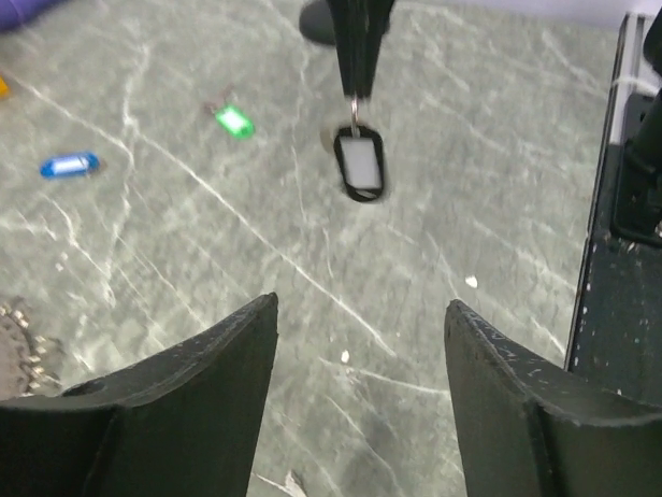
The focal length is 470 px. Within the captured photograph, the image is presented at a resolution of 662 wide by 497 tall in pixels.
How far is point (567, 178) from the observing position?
0.386 m

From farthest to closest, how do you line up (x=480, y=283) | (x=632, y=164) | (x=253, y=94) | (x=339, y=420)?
(x=253, y=94), (x=632, y=164), (x=480, y=283), (x=339, y=420)

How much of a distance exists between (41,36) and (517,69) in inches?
22.08

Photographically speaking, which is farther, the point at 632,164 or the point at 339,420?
the point at 632,164

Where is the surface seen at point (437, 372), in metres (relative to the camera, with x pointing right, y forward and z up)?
(0.068, 0.289, -0.079)

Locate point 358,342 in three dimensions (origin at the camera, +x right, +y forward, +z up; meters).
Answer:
(0.019, 0.307, -0.062)

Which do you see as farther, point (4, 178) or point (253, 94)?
point (253, 94)

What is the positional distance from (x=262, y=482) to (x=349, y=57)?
223 mm

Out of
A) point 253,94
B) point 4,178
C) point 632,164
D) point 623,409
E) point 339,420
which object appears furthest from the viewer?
point 253,94

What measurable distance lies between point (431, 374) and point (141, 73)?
0.450 m

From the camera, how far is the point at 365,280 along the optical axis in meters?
0.337

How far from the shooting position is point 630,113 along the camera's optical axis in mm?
425

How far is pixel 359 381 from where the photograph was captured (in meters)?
0.290

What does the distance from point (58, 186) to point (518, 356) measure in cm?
43.4

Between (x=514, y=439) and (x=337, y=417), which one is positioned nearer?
(x=514, y=439)

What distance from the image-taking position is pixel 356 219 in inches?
14.70

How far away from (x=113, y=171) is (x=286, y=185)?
0.514ft

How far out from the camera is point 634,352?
28.2cm

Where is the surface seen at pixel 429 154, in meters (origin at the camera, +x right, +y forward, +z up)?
(0.090, 0.416, 0.085)

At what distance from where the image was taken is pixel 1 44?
0.582 metres

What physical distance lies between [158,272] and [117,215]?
0.248 ft

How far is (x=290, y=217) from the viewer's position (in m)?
0.380

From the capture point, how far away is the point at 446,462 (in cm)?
25.6
